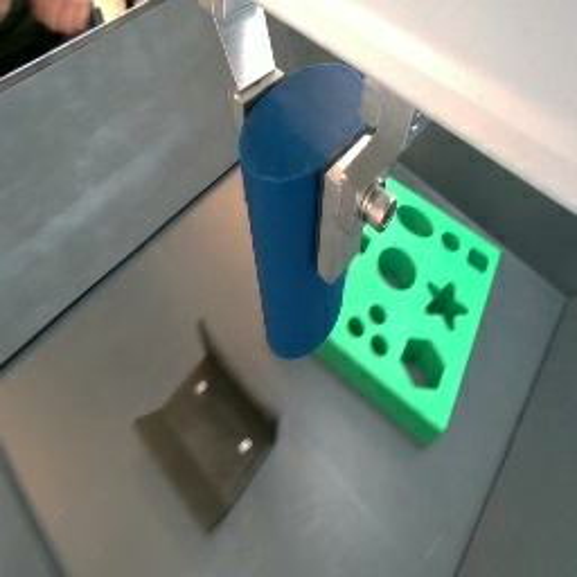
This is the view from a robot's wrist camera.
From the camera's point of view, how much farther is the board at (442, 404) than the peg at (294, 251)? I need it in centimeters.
25.8cm
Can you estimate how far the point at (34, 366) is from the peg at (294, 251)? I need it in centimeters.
44.5cm
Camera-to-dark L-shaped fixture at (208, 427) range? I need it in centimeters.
41.2cm
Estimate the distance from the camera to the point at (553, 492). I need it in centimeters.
36.5cm
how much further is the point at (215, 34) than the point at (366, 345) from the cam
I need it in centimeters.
14.9cm
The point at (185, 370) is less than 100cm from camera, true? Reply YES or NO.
YES
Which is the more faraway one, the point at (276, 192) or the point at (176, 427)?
The point at (176, 427)
